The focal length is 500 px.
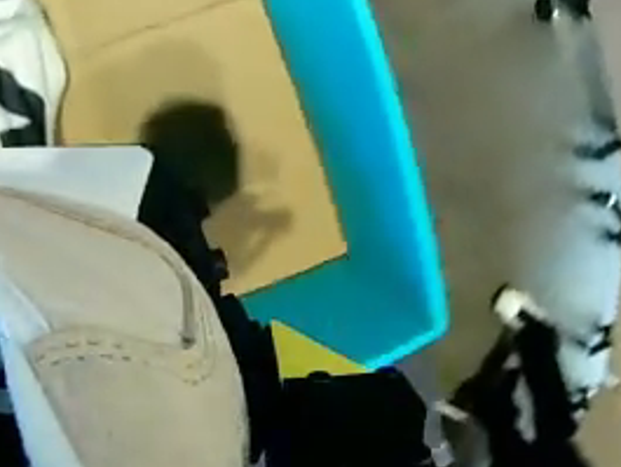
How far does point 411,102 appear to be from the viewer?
4.063ft

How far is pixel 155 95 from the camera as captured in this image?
0.316 m

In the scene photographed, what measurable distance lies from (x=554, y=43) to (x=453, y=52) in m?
0.419

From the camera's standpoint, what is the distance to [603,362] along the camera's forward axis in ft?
6.089

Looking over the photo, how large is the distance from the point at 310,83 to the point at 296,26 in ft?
0.130

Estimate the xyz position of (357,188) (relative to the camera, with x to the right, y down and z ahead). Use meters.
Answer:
(0.030, -0.028, 0.316)

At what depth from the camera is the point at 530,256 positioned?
155.9 cm

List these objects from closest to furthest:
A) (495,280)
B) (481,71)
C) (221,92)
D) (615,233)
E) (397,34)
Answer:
1. (221,92)
2. (397,34)
3. (481,71)
4. (495,280)
5. (615,233)

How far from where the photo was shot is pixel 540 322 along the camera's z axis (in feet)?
5.067

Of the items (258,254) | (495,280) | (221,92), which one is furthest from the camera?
(495,280)

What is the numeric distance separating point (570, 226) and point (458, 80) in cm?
73.4

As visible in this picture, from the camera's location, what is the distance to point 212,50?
0.319m

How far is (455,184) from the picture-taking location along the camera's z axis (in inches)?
53.58

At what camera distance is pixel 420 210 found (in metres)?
0.250

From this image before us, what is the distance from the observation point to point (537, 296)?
5.361 ft

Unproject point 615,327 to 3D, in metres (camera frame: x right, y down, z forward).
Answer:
(1.254, 0.435, 1.730)

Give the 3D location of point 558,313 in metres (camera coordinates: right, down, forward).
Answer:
(0.952, 0.336, 1.709)

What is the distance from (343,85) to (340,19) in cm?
4.3

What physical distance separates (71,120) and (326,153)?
18.1 centimetres

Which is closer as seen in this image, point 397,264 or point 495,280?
point 397,264

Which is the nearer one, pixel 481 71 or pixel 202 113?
pixel 202 113

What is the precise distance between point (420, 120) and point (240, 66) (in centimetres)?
101.1

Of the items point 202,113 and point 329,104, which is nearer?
point 329,104
